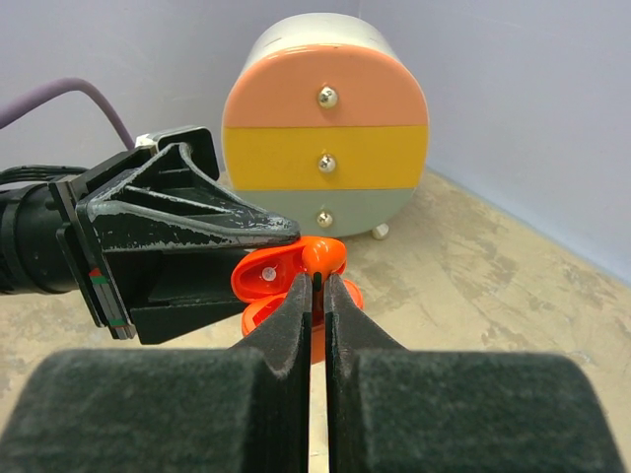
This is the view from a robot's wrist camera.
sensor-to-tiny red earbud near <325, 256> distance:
14.4 cm
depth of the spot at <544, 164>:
53.6 cm
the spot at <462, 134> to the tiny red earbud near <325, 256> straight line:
56.8 cm
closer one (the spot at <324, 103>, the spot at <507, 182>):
The spot at <324, 103>
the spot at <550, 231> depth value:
55.6 cm
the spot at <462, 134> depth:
63.1 cm
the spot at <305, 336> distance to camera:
9.0 cm
